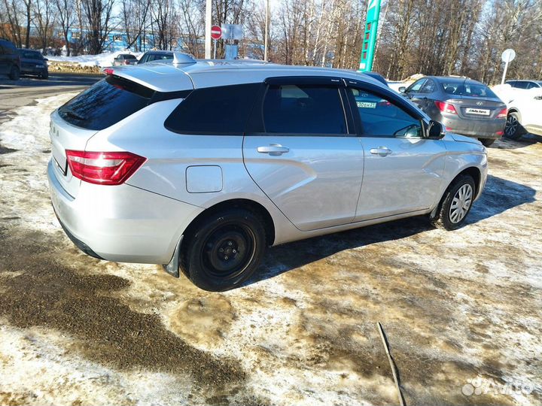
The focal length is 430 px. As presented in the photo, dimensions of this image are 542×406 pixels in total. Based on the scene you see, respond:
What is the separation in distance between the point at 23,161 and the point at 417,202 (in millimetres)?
5625

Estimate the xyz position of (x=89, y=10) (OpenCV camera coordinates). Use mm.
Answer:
(-20563, -21840, 48812)

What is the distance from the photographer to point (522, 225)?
5512 millimetres

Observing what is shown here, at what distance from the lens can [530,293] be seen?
12.3ft

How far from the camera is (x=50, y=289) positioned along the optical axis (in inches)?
129

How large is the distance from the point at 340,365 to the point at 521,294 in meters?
2.03

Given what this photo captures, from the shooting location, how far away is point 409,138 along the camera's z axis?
423 centimetres

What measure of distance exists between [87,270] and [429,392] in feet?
9.00

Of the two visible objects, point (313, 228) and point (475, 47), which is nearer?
point (313, 228)

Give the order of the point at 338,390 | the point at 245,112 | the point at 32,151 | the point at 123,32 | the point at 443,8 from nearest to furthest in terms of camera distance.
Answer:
1. the point at 338,390
2. the point at 245,112
3. the point at 32,151
4. the point at 443,8
5. the point at 123,32

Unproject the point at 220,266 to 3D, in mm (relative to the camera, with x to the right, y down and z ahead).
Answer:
(-387, 492, 3336)

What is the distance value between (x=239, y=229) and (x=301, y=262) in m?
0.96

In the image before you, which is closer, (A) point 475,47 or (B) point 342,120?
(B) point 342,120

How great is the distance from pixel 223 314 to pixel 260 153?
1.22 meters

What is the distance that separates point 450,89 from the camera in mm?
10148

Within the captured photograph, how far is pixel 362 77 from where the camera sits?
4.04 meters

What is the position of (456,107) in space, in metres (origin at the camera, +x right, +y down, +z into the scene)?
(4.12, -2.12, 9.59)

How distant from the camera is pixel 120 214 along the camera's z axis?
279 centimetres

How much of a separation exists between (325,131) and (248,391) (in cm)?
215

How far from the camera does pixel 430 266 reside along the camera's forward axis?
4.16 meters

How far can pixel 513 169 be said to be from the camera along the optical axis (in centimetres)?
887

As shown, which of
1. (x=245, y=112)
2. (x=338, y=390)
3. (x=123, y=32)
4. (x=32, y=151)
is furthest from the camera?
(x=123, y=32)
